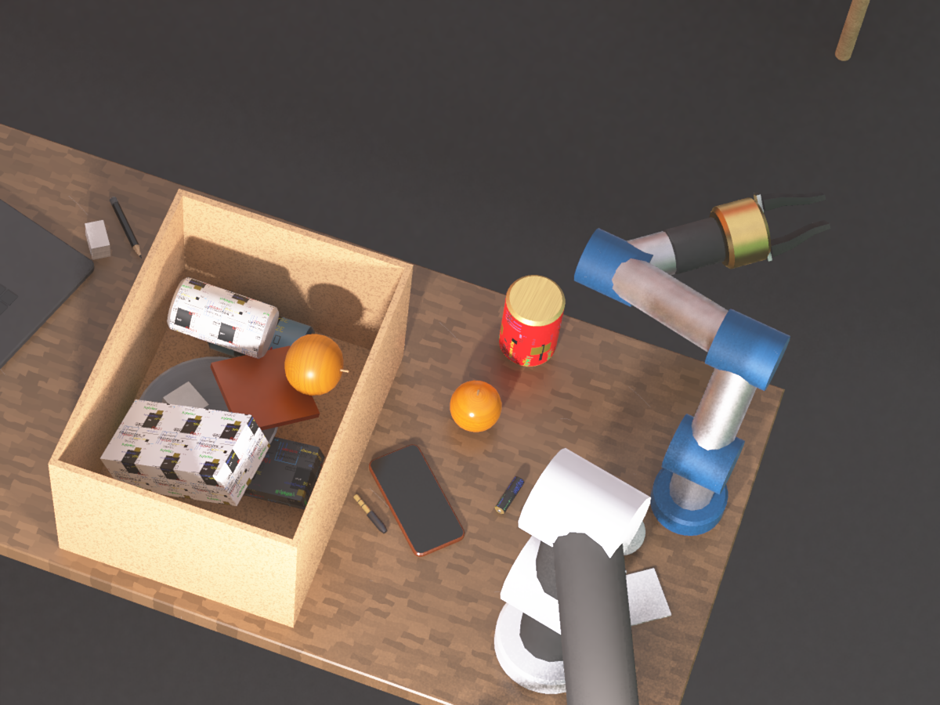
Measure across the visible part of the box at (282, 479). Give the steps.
Actual span ~ 7.8 cm
Edge pixels: (274, 502), (296, 442)
Span in the image = sqrt((296 - 274)**2 + (502 - 442)**2) = 64 px
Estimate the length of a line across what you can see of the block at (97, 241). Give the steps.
Actual span ~ 4.6 cm
Edge pixels: (93, 222), (102, 257)
Span in the image = sqrt((102 - 93)**2 + (257 - 222)**2) = 36 px
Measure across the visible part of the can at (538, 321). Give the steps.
Actual span ~ 7.2 cm
Edge pixels: (503, 315), (560, 325)
Span in the image = sqrt((560 - 503)**2 + (325 - 315)**2) = 58 px
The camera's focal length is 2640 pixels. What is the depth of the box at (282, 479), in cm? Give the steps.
Distance = focal length * actual span / span in the image = 2640 * 7.8 / 64 = 321.8 cm
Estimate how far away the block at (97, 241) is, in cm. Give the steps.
Distance = focal length * actual span / span in the image = 2640 * 4.6 / 36 = 337.3 cm
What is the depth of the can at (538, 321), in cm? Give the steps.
Distance = focal length * actual span / span in the image = 2640 * 7.2 / 58 = 327.7 cm
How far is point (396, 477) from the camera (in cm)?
325.5
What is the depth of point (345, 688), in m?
3.969
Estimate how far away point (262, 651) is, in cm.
398.9
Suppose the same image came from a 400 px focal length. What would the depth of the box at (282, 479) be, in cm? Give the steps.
Distance = focal length * actual span / span in the image = 400 * 7.8 / 64 = 48.8 cm
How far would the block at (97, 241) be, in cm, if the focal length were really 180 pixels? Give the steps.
Distance = focal length * actual span / span in the image = 180 * 4.6 / 36 = 23.0 cm
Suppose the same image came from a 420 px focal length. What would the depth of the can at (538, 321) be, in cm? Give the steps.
Distance = focal length * actual span / span in the image = 420 * 7.2 / 58 = 52.1 cm
